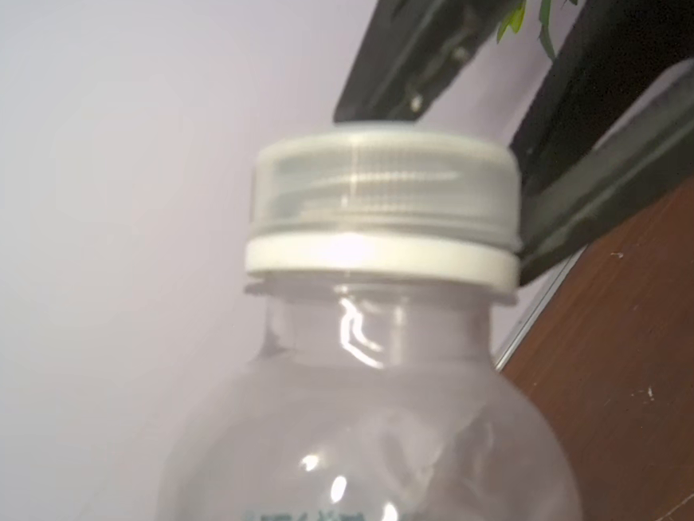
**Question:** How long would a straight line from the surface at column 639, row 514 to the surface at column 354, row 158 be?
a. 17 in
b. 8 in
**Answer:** a. 17 in

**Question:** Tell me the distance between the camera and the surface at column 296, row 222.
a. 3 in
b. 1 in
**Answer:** a. 3 in

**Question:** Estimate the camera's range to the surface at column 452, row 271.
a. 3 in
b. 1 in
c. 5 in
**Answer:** a. 3 in

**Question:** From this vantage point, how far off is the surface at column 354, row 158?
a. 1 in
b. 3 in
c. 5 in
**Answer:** b. 3 in

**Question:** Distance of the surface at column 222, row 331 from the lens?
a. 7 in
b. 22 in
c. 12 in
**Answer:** b. 22 in

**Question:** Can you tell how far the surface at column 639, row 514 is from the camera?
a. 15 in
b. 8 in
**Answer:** a. 15 in

